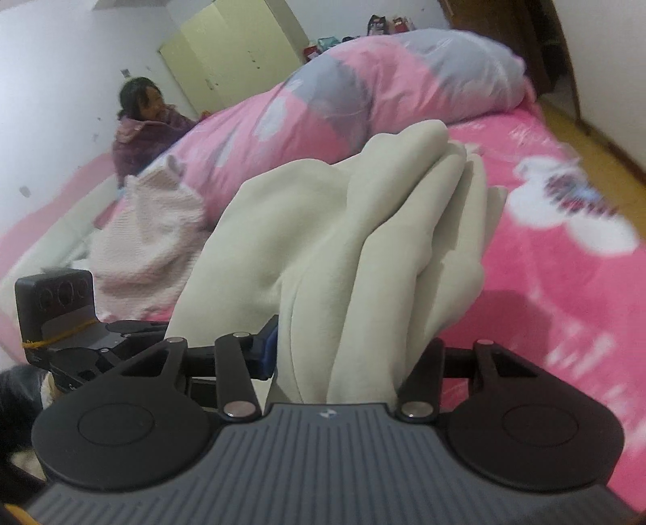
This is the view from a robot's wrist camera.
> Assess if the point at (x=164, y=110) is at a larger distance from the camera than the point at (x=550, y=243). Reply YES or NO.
YES
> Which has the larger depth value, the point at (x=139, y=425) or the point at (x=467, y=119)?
For the point at (x=139, y=425) versus the point at (x=467, y=119), the deeper object is the point at (x=467, y=119).
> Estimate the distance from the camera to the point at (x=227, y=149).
The distance from the camera to the point at (x=227, y=149) comes out to 28.4 inches.
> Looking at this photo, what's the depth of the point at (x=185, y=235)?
From where the picture was taken, the point at (x=185, y=235) is about 25.9 inches away.
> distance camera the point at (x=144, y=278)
From the lens, the point at (x=144, y=278) is about 24.0 inches away.
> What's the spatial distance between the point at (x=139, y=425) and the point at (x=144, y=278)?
The segment joining the point at (x=139, y=425) and the point at (x=144, y=278) has a length of 26.9 inches.
